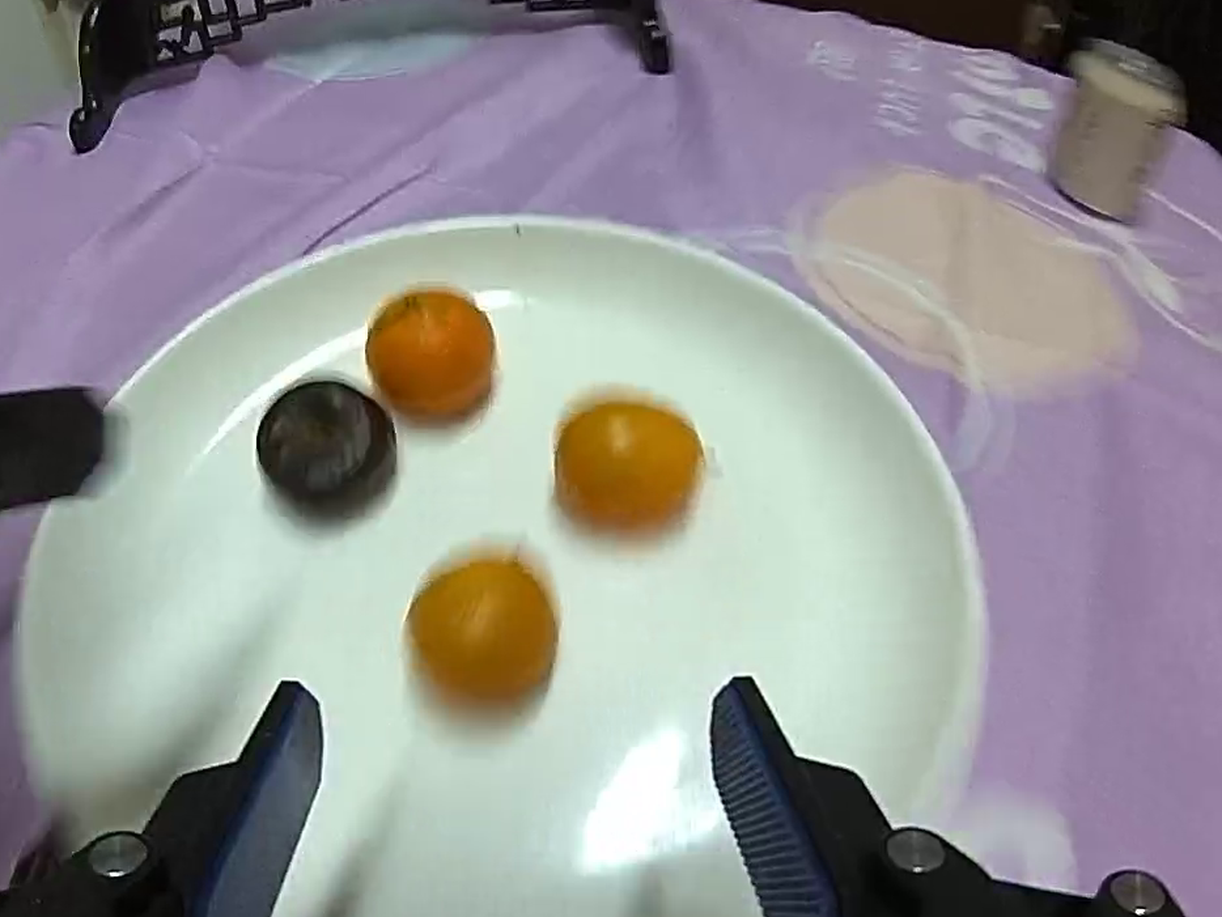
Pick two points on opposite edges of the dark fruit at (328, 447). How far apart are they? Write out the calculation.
Actual size ≈ 4.0 cm
Edges: (279, 497), (375, 401)
Size in pixels = √((375 - 279)² + (497 - 401)²) = 136 px
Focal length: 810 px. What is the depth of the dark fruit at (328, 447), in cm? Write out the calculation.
Depth = focal length × actual size / size in pixels = 810 × 4.0 / 136 = 23.8 cm
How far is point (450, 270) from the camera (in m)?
0.274
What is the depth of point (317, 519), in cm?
23.5
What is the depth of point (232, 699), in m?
0.202
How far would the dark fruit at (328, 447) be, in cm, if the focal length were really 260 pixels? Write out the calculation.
Depth = focal length × actual size / size in pixels = 260 × 4.0 / 136 = 7.6 cm
